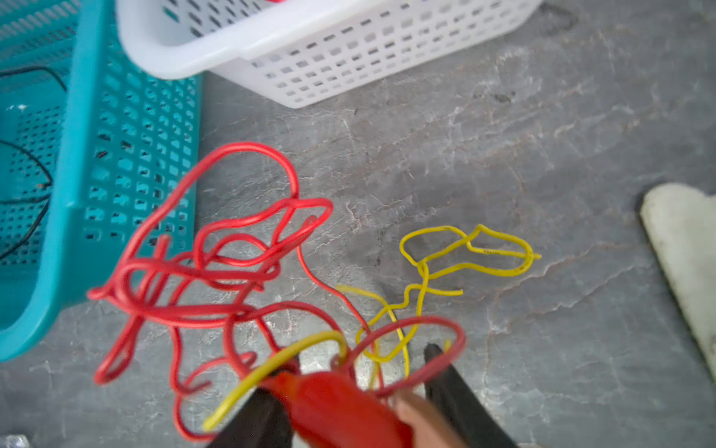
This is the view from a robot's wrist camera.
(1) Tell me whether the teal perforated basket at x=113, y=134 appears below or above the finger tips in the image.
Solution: above
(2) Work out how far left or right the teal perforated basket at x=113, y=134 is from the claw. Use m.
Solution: 0.134 left
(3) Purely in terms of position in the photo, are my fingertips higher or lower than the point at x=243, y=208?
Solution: lower
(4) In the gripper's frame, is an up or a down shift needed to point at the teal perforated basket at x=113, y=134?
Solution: up
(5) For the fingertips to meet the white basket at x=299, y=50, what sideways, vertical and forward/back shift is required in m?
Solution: 0.031 left, 0.101 up, 0.095 forward
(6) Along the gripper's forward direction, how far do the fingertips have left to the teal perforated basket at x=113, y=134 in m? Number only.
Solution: 0.081
